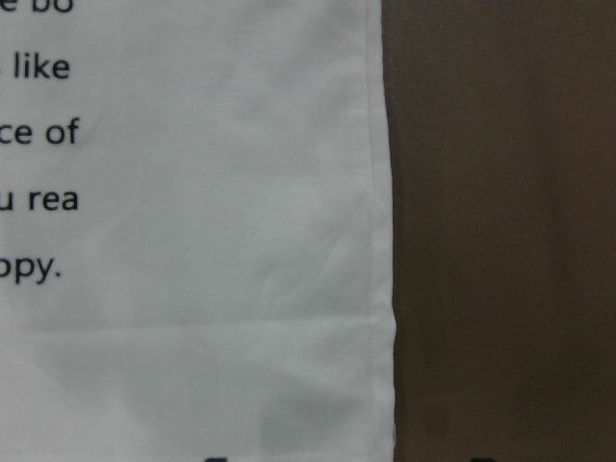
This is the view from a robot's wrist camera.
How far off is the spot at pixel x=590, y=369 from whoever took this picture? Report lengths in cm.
15.8
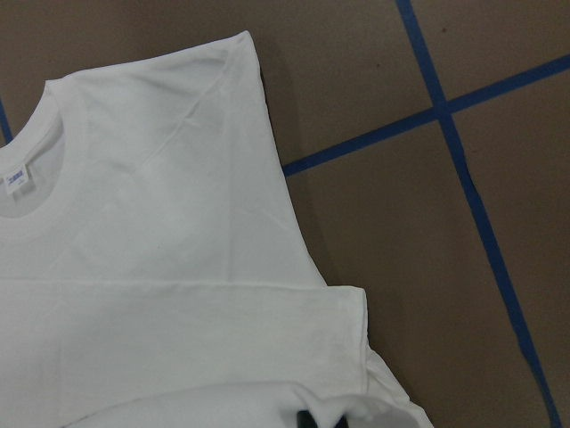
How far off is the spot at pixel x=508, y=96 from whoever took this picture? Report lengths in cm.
30.7
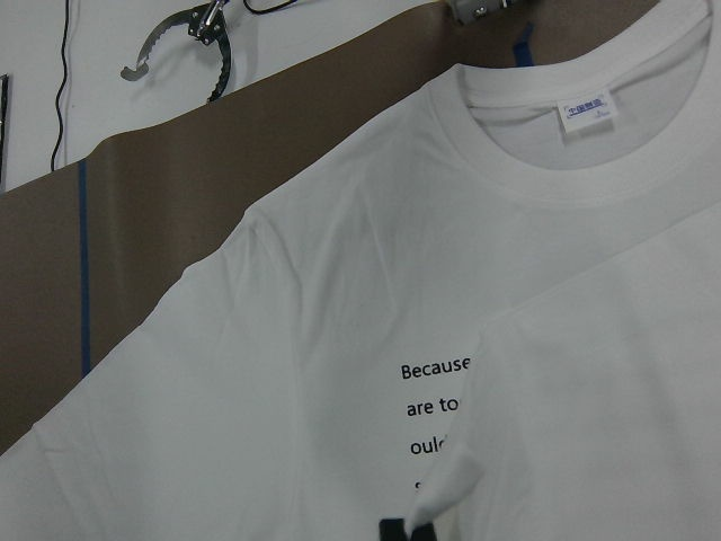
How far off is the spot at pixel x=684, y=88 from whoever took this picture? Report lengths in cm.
30.6
